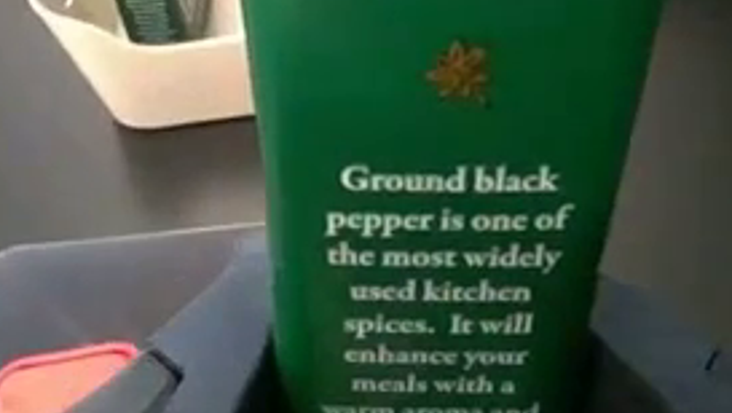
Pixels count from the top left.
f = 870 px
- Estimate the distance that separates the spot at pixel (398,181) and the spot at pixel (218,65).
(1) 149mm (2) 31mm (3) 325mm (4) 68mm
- (3) 325mm
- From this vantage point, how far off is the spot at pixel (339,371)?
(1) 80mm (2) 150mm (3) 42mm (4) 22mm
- (1) 80mm
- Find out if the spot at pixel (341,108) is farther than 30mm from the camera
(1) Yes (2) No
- (1) Yes
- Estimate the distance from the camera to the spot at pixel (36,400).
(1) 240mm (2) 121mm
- (1) 240mm
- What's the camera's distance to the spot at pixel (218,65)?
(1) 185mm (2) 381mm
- (2) 381mm
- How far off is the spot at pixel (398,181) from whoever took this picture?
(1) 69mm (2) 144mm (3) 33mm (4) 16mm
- (1) 69mm
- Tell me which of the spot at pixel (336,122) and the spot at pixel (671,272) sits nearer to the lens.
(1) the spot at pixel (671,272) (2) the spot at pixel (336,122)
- (2) the spot at pixel (336,122)
